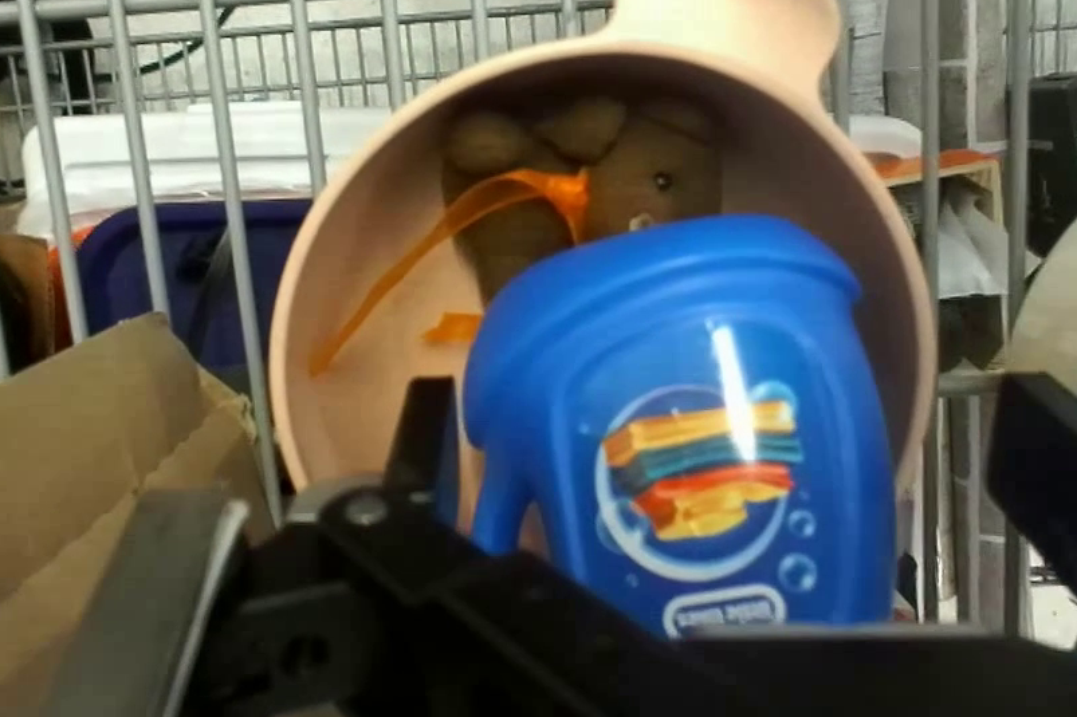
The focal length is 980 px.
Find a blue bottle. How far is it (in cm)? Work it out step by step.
Pixel: (669, 385)
Opposite edges: (475, 444), (882, 411)
Apparent size = √((882 − 475)² + (444 − 411)²) = 408 px
True size ≈ 6.9 cm
Distance = focal length × true size ÷ apparent size = 980 × 6.9 ÷ 408 = 16.6 cm
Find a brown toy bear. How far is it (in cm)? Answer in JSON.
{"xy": [645, 150], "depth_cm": 18.6}
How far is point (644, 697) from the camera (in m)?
0.078
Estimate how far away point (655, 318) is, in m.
0.160
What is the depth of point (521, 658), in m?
0.084
